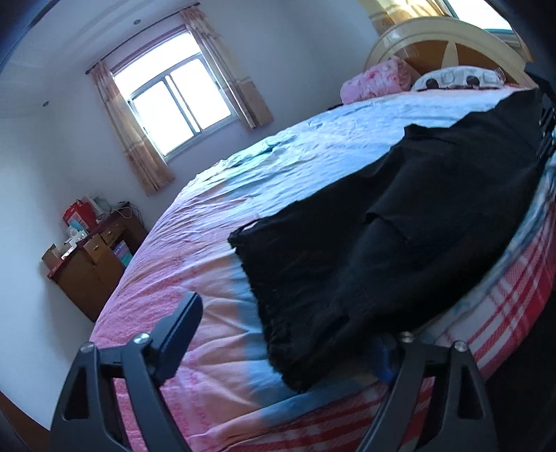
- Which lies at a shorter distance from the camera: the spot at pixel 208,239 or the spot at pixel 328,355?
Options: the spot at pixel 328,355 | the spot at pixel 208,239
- the spot at pixel 328,355
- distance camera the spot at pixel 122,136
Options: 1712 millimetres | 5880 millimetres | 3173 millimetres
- 1712 millimetres
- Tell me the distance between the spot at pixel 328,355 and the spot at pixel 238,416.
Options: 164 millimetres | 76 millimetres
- 76 millimetres
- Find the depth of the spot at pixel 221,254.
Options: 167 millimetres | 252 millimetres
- 252 millimetres
